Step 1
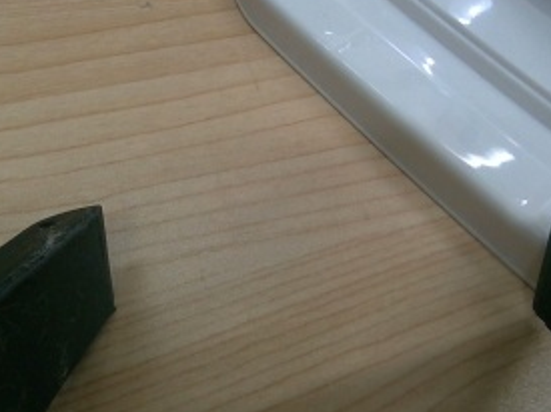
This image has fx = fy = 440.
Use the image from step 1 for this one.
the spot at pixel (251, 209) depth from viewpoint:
0.11 metres
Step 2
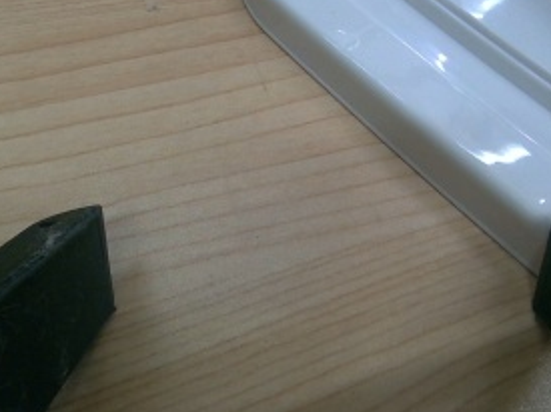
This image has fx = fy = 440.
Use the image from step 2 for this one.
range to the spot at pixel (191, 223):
0.10 metres
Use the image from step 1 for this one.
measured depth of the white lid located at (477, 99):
0.12 metres
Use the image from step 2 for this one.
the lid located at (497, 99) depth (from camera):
0.11 metres
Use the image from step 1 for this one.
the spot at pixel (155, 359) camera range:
0.09 metres
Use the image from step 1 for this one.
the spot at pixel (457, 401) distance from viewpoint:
0.09 metres
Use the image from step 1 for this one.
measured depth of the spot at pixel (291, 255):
0.10 metres
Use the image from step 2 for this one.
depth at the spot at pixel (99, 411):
0.09 metres
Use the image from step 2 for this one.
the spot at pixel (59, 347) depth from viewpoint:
0.07 metres
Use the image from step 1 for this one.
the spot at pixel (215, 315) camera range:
0.10 metres
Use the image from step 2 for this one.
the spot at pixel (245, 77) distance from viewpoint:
0.12 metres
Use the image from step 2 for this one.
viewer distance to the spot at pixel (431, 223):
0.10 metres
